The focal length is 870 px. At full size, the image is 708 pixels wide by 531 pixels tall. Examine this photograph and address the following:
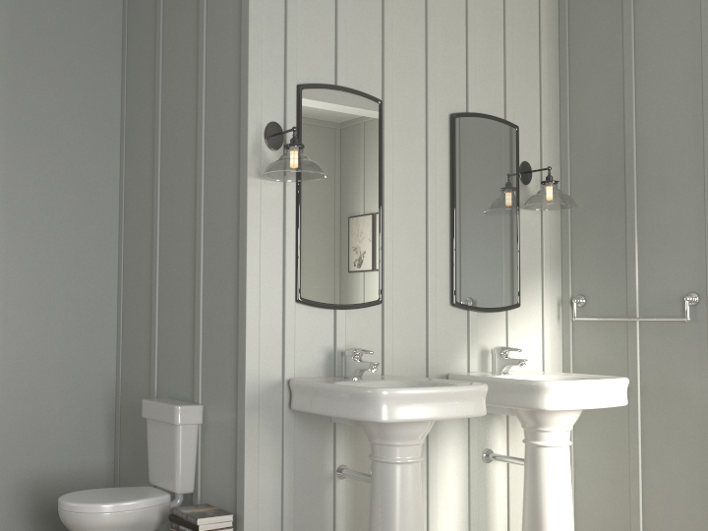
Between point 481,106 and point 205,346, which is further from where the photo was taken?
point 481,106

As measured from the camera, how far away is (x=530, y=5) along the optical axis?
4214 mm

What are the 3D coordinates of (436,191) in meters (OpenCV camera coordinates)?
(0.34, -0.32, 3.75)

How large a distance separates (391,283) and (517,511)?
1248 millimetres

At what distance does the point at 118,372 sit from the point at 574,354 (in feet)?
7.04

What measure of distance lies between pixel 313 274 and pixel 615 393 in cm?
129

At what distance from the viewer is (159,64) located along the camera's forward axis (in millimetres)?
3789

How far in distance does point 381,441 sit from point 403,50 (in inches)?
64.8

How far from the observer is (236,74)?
3.28m

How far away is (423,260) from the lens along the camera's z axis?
371 centimetres

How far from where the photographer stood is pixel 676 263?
383 centimetres

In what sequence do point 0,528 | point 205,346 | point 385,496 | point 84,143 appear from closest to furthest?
point 385,496
point 205,346
point 0,528
point 84,143

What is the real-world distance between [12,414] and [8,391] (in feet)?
0.34

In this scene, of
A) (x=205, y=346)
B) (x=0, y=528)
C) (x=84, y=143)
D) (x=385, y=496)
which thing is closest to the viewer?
(x=385, y=496)

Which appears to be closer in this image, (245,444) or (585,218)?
(245,444)

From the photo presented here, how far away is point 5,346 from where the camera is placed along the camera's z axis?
372 cm

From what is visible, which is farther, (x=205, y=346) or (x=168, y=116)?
(x=168, y=116)

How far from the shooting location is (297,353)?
3.28 metres

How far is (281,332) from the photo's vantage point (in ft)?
10.6

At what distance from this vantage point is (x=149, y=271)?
3.81 metres

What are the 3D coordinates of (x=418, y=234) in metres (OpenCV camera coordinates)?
(0.27, -0.13, 3.70)

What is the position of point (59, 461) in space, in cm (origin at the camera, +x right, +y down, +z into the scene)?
(-134, 90, 384)

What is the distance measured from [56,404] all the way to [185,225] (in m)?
1.08
